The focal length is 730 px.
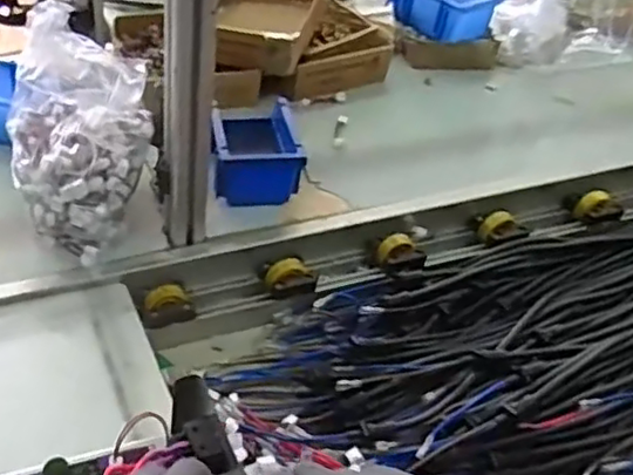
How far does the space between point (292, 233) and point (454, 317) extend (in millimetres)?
207

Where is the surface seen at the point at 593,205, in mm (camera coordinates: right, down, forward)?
(346, -36, 1024)

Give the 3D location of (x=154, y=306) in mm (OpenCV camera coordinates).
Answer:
(-179, 76, 782)

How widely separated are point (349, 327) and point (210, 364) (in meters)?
0.165

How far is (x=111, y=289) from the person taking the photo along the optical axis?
2.525 ft

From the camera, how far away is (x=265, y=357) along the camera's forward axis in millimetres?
798

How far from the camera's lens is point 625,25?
123.0cm

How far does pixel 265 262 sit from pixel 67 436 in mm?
328

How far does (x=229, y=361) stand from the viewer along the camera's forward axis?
79.1 centimetres

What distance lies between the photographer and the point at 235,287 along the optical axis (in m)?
0.846

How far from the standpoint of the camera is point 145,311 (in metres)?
0.777

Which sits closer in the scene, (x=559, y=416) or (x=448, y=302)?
(x=559, y=416)

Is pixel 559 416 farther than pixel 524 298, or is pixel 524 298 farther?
pixel 524 298

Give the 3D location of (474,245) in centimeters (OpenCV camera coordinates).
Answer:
(18.7, 1.3, 94.8)

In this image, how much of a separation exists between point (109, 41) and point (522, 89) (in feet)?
2.085

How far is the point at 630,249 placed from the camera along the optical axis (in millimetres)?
999

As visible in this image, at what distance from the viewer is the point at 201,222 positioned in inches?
32.38

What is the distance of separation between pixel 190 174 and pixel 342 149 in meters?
0.297

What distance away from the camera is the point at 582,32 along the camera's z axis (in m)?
1.267

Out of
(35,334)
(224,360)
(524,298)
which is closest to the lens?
(35,334)

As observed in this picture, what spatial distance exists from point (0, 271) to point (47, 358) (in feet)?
0.466

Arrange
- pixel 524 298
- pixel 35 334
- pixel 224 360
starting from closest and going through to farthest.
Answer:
1. pixel 35 334
2. pixel 224 360
3. pixel 524 298
